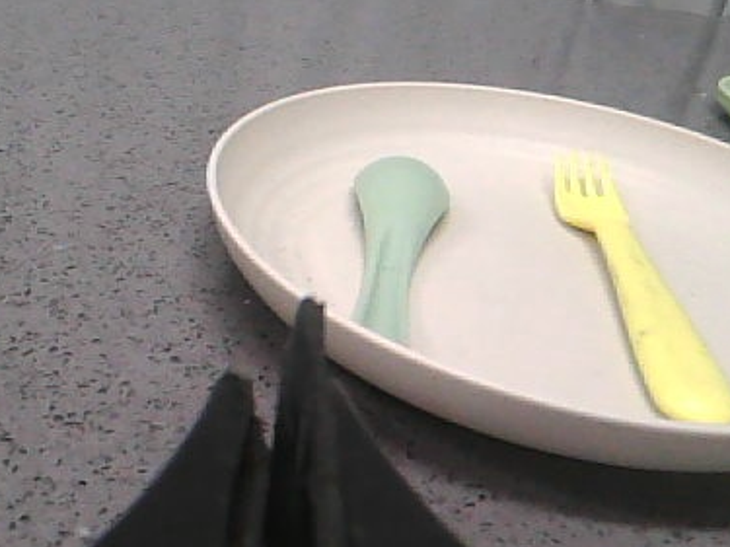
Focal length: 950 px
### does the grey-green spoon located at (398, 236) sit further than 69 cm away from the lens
No

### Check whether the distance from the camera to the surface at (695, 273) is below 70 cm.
Yes

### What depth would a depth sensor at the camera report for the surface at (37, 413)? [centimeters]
22.7

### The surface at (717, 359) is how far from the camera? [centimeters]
29.6

